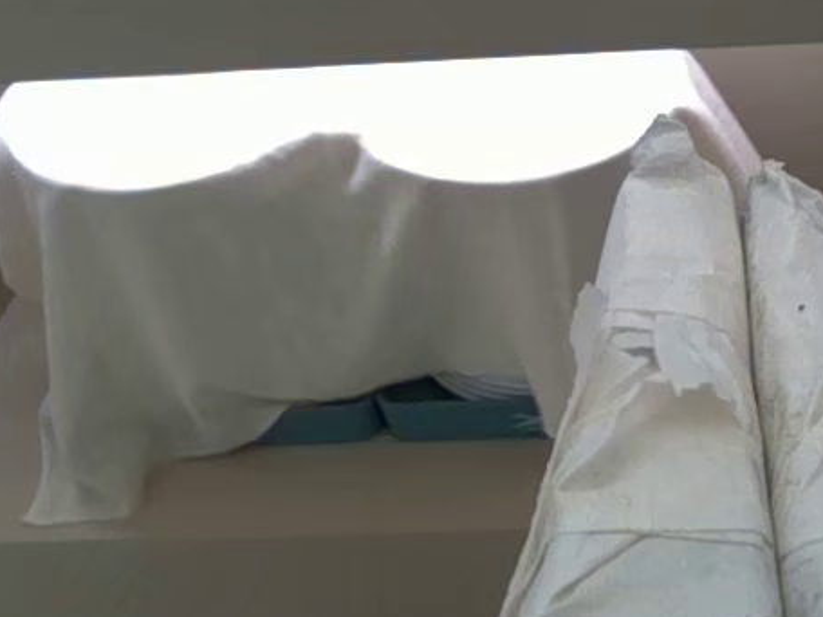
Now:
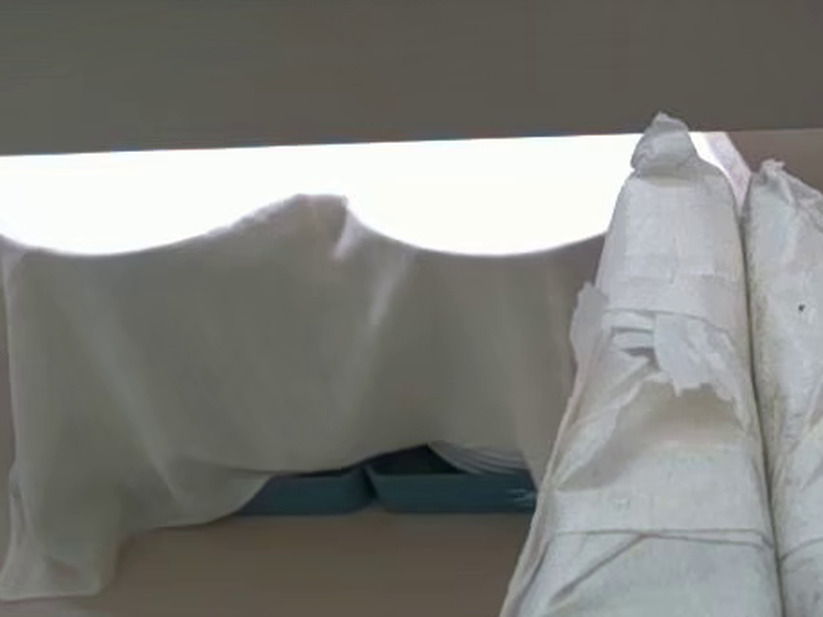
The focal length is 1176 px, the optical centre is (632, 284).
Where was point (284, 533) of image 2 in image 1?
[300, 460]
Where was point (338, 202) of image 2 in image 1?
[352, 140]
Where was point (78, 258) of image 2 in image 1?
[110, 195]
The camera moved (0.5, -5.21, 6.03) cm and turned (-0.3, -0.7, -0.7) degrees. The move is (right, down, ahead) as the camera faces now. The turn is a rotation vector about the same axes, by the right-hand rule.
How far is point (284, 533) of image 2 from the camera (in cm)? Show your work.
Match in image 1: (300, 460)
Lens distortion: small
With the camera's turn undone = (300, 460) rotated by (0.3, 0.7, 0.7) degrees = (314, 449)
Parallax in y = 449 − 533 = -84 px
Pixels from centre = 449 − 284 = 165 px
Depth = (focal length × move down − pixels from centre × move ahead) ÷ parallax = (1176 × (-5.21) − 165 × 6.03) ÷ (-84) = (-6126.96 − 994.95) ÷ (-84) = -7121.91 ÷ (-84) = 84.8 cm
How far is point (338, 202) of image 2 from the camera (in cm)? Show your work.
Match in image 1: (352, 140)
Lens distortion: small
With the camera's turn undone = (352, 140) rotated by (0.3, 0.7, 0.7) degrees = (369, 131)
Parallax in y = 131 − 202 = -71 px
Pixels from centre = 131 − 284 = -153 px
Depth = (focal length × move down − pixels from centre × move ahead) ÷ parallax = (1176 × (-5.21) − (-153) × 6.03) ÷ (-71) = (-6126.96 − (-922.59)) ÷ (-71) = -5204.37 ÷ (-71) = 73.3 cm
